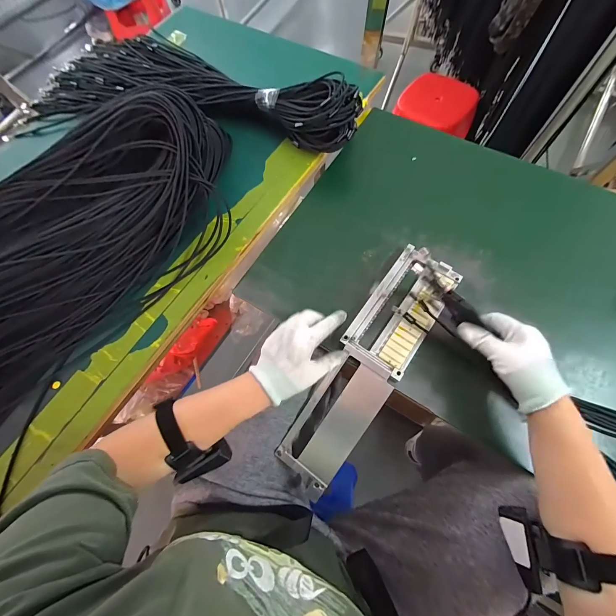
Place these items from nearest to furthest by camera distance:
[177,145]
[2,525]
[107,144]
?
[2,525]
[177,145]
[107,144]

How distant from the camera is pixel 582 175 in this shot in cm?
106.5

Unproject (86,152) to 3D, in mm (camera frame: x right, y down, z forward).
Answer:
(-350, -247, 455)

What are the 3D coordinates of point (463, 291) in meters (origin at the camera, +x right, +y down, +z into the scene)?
(0.247, -0.026, 0.457)

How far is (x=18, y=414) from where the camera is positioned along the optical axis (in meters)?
0.401

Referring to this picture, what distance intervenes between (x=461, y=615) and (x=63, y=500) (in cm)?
45.2

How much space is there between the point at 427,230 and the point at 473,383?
13.78 inches

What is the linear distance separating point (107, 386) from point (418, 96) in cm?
131.3

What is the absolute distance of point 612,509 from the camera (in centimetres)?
27.1

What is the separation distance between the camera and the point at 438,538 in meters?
0.377

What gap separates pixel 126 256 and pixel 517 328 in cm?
55.7

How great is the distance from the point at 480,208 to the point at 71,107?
89.0cm

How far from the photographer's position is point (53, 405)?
407mm

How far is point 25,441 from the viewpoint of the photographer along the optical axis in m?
0.392

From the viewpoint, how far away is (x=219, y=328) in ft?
2.648

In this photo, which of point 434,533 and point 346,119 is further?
point 346,119

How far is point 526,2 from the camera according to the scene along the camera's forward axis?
2.298ft

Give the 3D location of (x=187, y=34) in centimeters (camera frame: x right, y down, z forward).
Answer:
(-29.8, -67.3, 70.8)

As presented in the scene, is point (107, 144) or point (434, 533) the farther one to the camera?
point (107, 144)

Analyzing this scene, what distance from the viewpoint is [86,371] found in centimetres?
42.3

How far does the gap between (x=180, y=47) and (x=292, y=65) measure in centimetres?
26.9

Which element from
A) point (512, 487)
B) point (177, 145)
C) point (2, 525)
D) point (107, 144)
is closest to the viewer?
point (2, 525)
